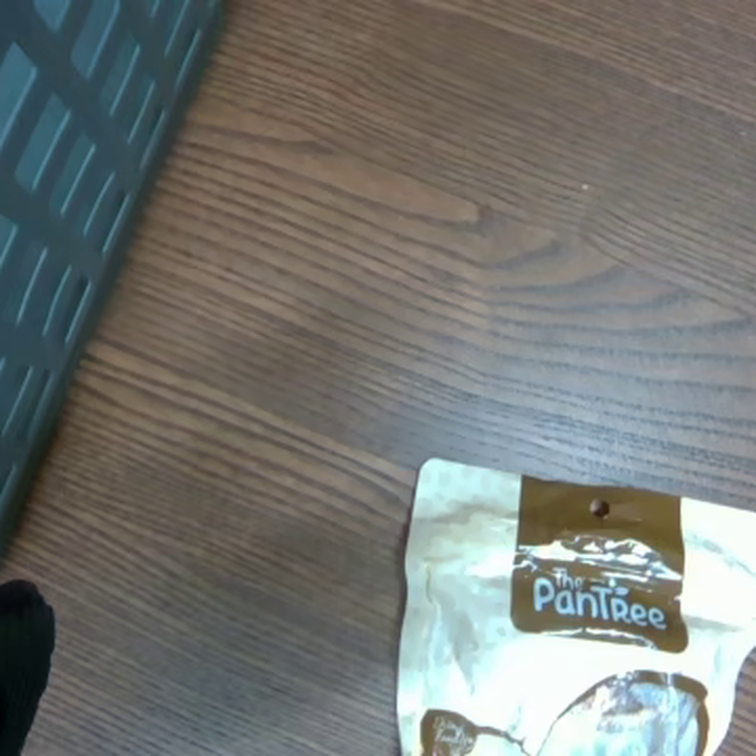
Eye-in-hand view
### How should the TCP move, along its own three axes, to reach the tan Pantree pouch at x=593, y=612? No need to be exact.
Right by 8 cm / down by 13 cm / forward by 13 cm.

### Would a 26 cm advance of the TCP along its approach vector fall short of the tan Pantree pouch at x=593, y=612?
Nope.

